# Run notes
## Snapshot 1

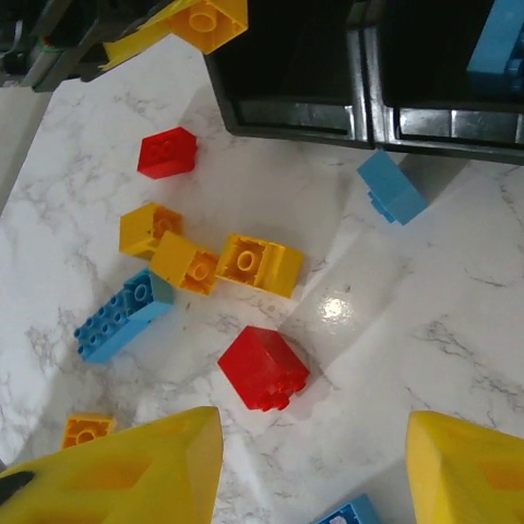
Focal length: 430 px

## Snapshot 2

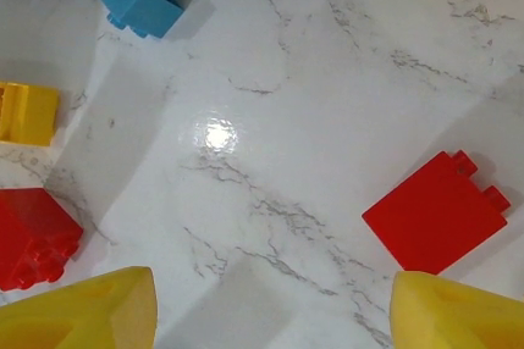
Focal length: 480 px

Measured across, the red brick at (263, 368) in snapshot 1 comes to four centimetres.
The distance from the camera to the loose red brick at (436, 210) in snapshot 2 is seventeen centimetres.
